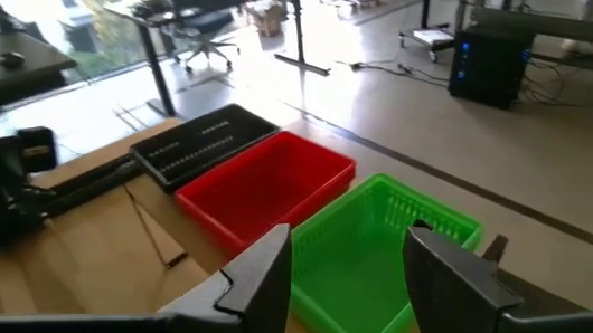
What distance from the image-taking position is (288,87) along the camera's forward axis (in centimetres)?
322.3

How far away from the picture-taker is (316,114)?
277.9cm

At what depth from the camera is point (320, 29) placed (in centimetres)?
454.0

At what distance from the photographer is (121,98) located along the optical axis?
3.229 m

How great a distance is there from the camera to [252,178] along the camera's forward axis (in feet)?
1.394

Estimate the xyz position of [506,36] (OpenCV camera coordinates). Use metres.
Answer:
(1.466, -0.911, 2.468)

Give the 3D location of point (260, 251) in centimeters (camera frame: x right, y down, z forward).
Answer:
(-0.8, 2.0, 8.4)

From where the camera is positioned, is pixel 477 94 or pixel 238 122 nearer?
pixel 238 122

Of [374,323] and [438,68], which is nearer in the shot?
[374,323]

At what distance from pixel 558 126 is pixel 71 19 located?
4057mm

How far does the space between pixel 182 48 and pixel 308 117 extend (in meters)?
1.844

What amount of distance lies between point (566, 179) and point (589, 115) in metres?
0.879

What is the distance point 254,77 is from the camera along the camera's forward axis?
344.0 cm

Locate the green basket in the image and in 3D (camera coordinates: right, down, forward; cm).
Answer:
(382,258), at (8.7, 9.4, 36.2)

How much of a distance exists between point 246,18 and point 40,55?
11.842 feet

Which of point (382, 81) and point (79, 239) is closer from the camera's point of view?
point (79, 239)

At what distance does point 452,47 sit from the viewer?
3665 millimetres

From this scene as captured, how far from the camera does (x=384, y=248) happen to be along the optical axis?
0.372 meters
